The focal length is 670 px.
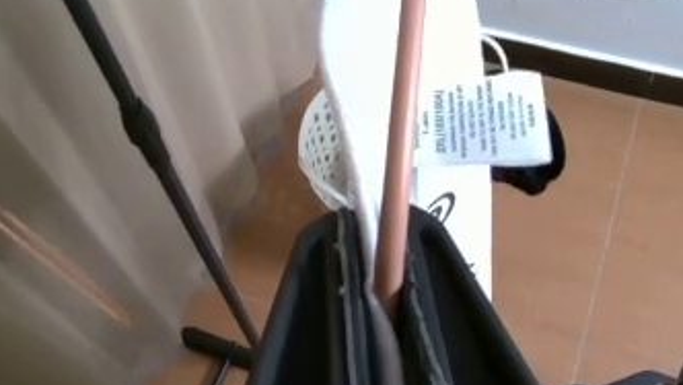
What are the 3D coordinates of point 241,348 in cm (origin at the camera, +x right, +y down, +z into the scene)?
(-21.7, 33.8, 141.1)

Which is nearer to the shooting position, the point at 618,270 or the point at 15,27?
the point at 15,27

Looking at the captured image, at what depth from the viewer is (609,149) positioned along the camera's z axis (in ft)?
5.491

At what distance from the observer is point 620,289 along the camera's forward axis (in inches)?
57.73

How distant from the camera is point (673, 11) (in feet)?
5.152

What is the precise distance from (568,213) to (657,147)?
29.4cm

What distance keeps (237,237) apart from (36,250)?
72.8 centimetres

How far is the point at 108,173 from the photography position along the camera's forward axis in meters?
1.018

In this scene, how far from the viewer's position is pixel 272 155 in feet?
5.449

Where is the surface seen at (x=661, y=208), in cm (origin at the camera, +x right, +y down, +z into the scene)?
(73.5, 4.1, 156.8)

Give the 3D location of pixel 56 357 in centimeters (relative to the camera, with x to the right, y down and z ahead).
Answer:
(-43.6, 25.1, 98.3)

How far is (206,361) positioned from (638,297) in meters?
0.949

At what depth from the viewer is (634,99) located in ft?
5.744

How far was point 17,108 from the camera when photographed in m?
0.793

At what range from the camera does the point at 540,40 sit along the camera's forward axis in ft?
5.756

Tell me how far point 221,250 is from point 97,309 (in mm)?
479

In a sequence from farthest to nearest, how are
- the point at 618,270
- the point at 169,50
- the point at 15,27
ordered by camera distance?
the point at 618,270, the point at 169,50, the point at 15,27

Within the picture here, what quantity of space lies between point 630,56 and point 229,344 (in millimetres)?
1193

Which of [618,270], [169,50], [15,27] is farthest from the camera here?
[618,270]

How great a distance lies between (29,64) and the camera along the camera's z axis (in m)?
0.796

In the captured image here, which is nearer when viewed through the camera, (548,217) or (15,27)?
(15,27)

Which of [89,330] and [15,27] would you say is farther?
[89,330]

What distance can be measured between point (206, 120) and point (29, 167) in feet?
1.506
